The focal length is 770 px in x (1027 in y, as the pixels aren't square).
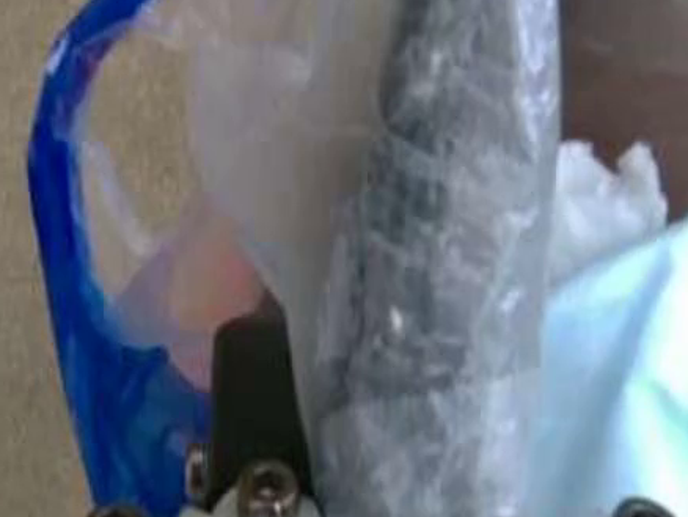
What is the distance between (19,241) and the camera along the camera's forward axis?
437 mm

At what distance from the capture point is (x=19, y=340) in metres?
0.427

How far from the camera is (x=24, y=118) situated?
1.481 feet

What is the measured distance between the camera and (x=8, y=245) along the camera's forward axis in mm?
434
